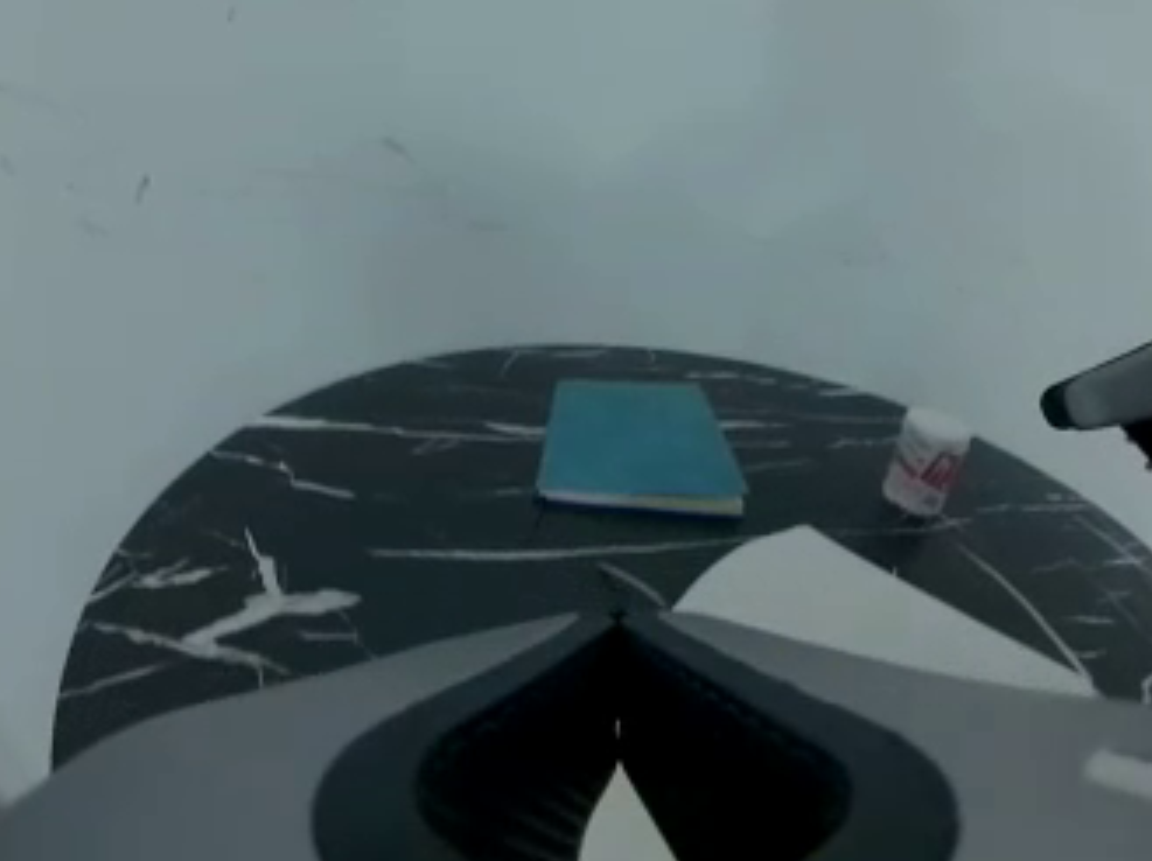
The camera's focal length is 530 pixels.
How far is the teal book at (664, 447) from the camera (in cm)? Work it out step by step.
Physical size ≈ 15.8 cm
Edge pixels: (543, 439), (731, 452)
Size in the image = √((731 - 543)² + (452 - 439)²) = 188 px
Distance = focal length × physical size / size in the image = 530 × 15.8 / 188 = 44.5 cm
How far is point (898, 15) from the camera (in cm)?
56.0
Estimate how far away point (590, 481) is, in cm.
37.7
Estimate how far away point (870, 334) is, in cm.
66.4
